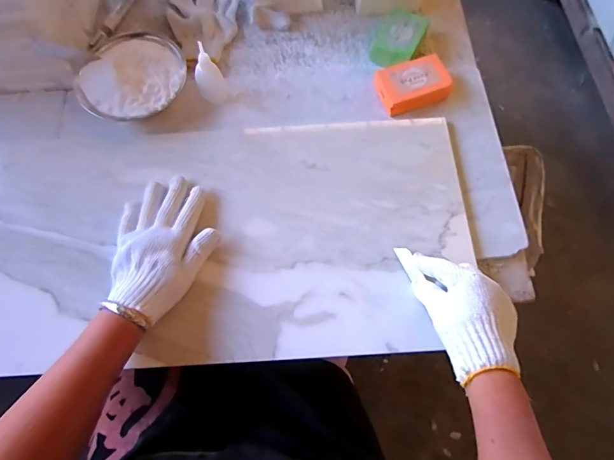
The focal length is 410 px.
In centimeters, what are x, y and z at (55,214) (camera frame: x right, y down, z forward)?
(-32.8, -2.0, 52.8)

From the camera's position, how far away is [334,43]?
640mm

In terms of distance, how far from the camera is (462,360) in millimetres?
376

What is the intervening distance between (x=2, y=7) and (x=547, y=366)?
157.1 centimetres

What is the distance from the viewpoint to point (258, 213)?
518 millimetres

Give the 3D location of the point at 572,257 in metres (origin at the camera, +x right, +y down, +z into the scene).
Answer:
(0.853, 0.089, 1.320)

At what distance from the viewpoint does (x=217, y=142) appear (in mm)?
569

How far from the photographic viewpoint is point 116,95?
541 mm

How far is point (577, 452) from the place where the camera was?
1.219 m

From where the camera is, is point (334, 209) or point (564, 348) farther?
point (564, 348)

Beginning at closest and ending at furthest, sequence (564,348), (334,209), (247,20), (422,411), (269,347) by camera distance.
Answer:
(269,347) → (334,209) → (247,20) → (422,411) → (564,348)

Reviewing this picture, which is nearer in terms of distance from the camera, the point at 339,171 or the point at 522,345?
the point at 339,171

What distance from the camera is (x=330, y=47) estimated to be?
64.0cm

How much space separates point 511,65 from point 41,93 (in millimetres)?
1623

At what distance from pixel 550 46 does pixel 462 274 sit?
1710 mm

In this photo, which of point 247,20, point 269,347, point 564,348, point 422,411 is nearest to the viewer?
point 269,347

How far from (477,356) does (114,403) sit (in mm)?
473

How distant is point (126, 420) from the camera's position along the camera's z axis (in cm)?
52.9

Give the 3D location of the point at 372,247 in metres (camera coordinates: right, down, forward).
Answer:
(0.080, 0.021, 0.502)

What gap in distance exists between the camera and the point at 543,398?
1285 mm

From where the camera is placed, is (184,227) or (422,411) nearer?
(184,227)

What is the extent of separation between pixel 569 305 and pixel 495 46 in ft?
3.403

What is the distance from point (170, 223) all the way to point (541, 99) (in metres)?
1.543
